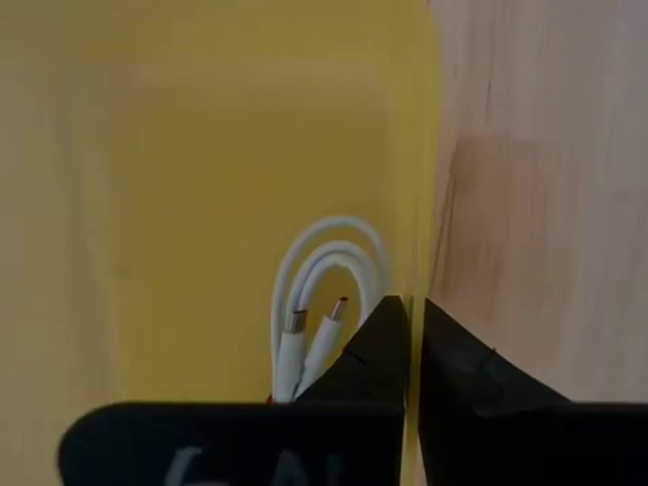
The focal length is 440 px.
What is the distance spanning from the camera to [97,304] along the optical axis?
154mm

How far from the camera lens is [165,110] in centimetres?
13.8

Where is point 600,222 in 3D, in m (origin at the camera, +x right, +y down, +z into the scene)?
(0.087, -0.007, 0.129)

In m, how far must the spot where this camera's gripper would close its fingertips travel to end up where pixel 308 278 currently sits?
0.04

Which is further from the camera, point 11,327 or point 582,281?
point 11,327

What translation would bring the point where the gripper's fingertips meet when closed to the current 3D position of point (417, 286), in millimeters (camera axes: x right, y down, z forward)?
(9, -6, 33)

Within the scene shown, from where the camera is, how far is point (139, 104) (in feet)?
0.46

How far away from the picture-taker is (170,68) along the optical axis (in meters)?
0.14

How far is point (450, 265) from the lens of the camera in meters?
0.14

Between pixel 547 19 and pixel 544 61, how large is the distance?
0.038 feet

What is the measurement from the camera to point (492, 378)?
64mm

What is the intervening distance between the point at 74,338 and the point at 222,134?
87 millimetres

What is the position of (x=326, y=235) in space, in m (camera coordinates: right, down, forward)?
(0.001, -0.002, 0.138)

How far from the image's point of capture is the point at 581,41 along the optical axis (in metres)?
0.12

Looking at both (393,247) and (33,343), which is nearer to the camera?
(393,247)

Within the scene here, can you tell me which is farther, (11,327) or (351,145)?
(11,327)

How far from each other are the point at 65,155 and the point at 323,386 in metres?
0.12

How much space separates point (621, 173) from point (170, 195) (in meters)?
0.14

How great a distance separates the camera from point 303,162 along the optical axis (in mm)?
135

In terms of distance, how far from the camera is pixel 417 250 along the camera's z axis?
0.14 m

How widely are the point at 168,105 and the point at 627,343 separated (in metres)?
0.17

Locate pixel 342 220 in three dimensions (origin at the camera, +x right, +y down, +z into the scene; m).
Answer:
(0.006, -0.007, 0.135)

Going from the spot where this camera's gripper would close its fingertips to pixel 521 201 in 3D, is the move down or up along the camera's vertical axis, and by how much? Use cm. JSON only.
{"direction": "up", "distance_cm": 3.3}

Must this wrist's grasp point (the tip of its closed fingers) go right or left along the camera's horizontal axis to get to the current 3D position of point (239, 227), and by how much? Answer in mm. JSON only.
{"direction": "left", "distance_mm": 48}

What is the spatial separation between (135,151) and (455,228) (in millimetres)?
103
